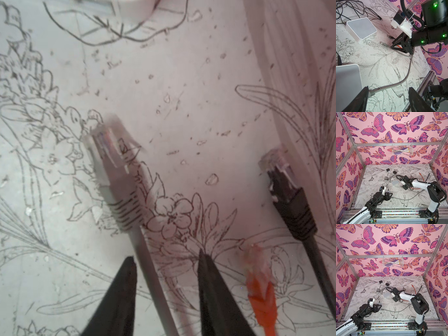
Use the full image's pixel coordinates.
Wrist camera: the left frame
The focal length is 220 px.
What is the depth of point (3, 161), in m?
0.098
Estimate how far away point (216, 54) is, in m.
0.100
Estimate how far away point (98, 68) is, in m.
0.096
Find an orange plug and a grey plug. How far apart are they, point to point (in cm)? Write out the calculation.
Orange plug: pixel (259, 278), depth ≈ 11.6 cm
Grey plug: pixel (113, 170), depth ≈ 9.5 cm
Difference across the image ≈ 9.1 cm
Depth difference = 11.6 − 9.5 = 2.1 cm
Total distance = √(difference across the image² + depth difference²) = √(9.1² + 2.1²) = 9.3 cm
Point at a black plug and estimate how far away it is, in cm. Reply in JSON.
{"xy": [285, 184], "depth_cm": 10.2}
